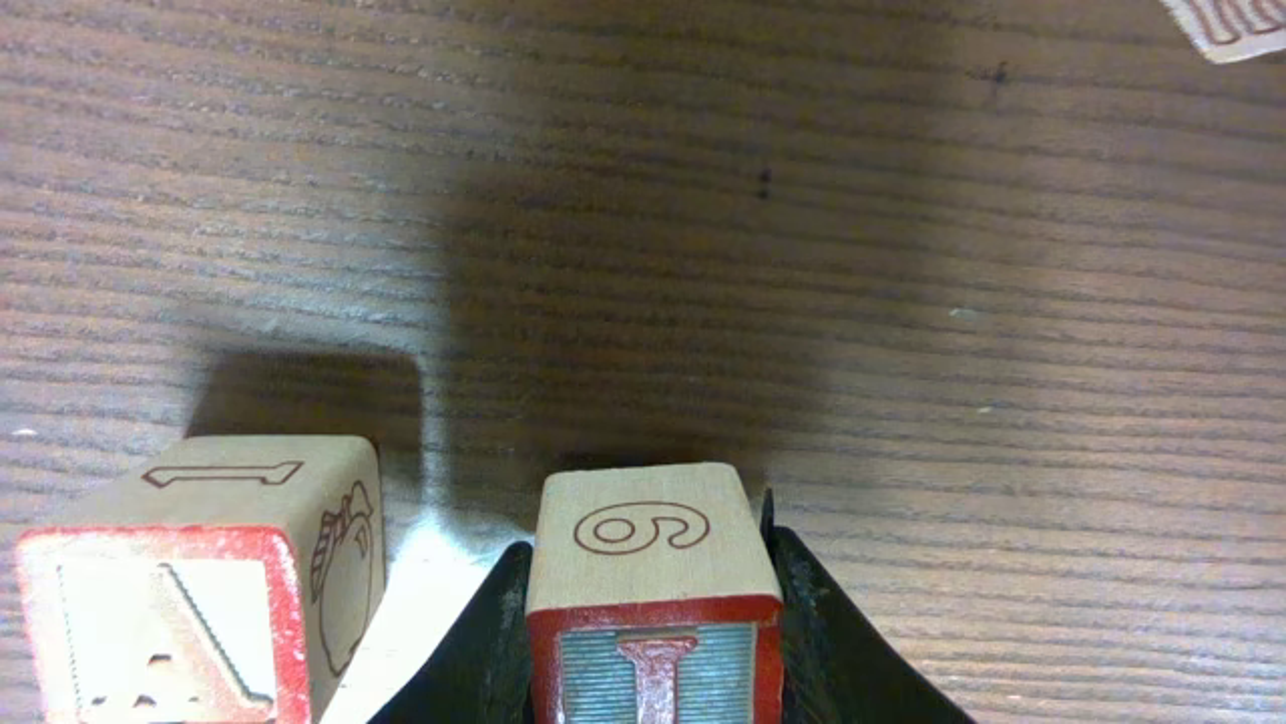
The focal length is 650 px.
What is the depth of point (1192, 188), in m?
0.103
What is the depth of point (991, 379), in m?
0.107
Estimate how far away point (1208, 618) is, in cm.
12.1
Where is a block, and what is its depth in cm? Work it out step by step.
Pixel: (654, 592)
Edges: (529, 593), (780, 593)
Size in pixels = 780 - 529 = 251 px
Actual size ~ 3.0 cm
Depth = focal length * actual size / size in pixels = 650 * 3.0 / 251 = 7.8 cm
